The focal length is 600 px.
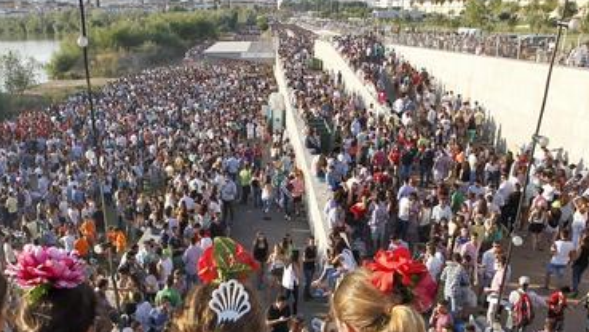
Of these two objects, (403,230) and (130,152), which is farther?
(130,152)

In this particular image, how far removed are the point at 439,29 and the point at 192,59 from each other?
115 ft

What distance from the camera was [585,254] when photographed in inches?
364

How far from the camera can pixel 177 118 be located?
26.0 meters

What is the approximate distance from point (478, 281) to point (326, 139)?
977 cm

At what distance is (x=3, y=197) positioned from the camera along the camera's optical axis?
1427cm

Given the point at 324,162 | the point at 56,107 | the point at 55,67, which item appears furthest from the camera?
the point at 55,67

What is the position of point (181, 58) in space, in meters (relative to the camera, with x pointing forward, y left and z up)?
(78.09, 14.84, 14.00)

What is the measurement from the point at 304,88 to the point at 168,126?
283 inches

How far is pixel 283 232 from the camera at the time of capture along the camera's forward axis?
14.0 metres

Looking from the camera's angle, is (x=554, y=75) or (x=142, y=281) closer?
(x=142, y=281)

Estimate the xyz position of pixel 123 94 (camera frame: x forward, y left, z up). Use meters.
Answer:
(34.09, 9.86, 4.11)

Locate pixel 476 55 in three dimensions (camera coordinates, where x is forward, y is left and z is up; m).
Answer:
(23.23, -6.60, 4.03)

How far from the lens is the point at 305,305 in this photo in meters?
9.85

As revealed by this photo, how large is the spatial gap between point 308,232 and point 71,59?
54381mm

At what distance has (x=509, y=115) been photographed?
19476 millimetres

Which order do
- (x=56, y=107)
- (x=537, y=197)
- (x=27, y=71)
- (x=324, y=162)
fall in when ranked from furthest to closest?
(x=27, y=71), (x=56, y=107), (x=324, y=162), (x=537, y=197)

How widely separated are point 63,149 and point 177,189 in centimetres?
957

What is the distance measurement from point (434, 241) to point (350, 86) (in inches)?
879

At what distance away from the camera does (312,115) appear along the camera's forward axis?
66.2ft

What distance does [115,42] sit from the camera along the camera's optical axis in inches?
2720

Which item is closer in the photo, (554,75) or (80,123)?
(554,75)

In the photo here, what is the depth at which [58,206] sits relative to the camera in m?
14.0
